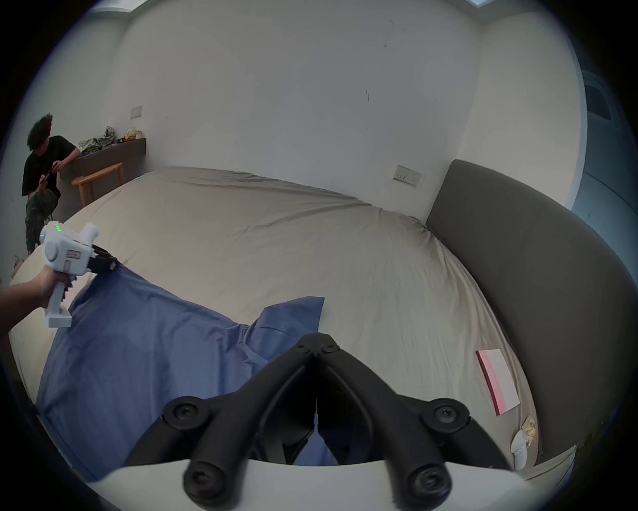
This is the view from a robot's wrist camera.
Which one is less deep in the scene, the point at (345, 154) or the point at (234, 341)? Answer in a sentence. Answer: The nearer one is the point at (234, 341).
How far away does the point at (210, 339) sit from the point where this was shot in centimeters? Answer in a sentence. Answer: It's roughly 27.5cm from the lens.
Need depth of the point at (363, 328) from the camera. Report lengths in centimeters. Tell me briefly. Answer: Maybe 38.1cm.
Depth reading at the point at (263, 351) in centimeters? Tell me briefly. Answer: Roughly 27.0cm.
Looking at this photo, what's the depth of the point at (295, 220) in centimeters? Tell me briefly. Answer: About 70.9cm from the camera.
